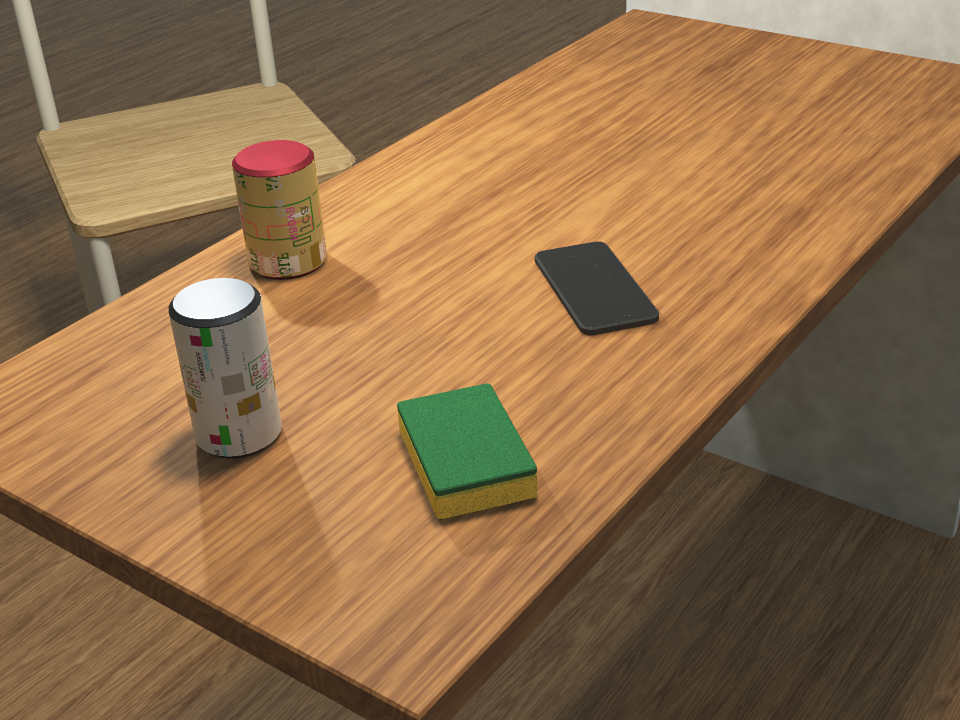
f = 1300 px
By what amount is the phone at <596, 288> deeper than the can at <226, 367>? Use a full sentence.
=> From the camera, the phone at <596, 288> is more distant than the can at <226, 367> by 21.7 centimeters.
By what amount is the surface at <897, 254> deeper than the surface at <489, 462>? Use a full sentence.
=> From the camera, the surface at <897, 254> is more distant than the surface at <489, 462> by 82.7 centimeters.
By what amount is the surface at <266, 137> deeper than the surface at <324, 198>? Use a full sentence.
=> From the camera, the surface at <266, 137> is more distant than the surface at <324, 198> by 76.3 centimeters.
